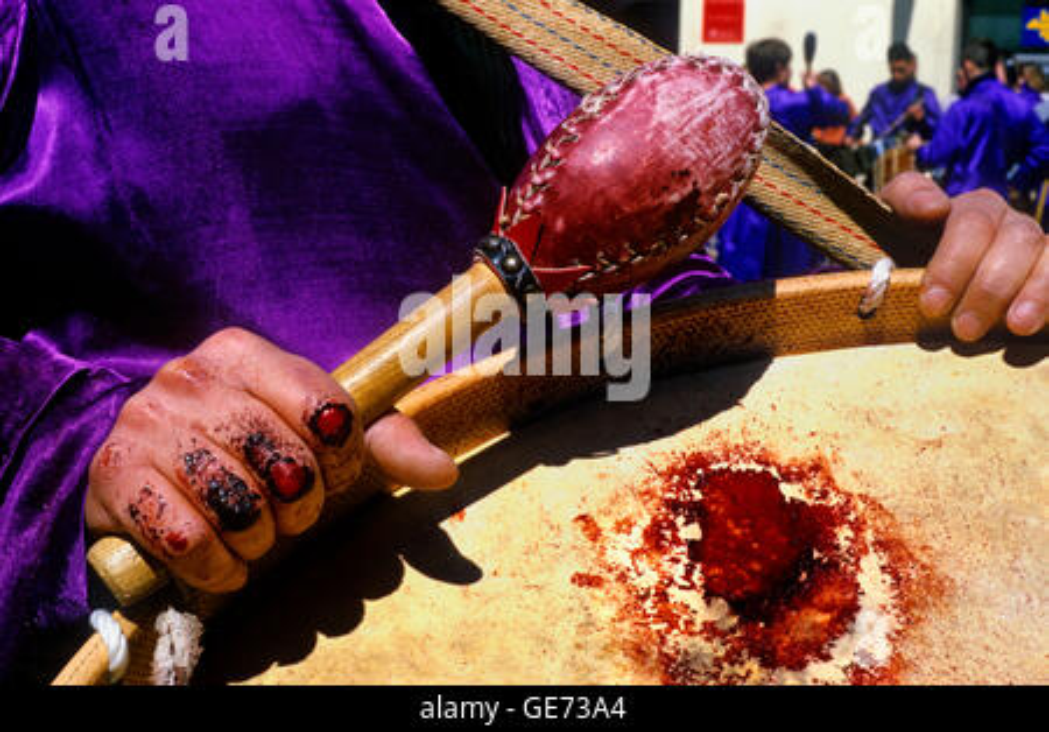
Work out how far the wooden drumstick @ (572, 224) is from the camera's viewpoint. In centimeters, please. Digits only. 57.2
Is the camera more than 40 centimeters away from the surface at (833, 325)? Yep.
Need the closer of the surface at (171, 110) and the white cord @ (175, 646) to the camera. white cord @ (175, 646)
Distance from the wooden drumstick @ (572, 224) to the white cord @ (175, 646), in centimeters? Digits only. 21.8
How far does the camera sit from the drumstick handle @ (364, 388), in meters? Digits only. 0.546
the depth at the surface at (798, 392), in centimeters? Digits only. 65.9
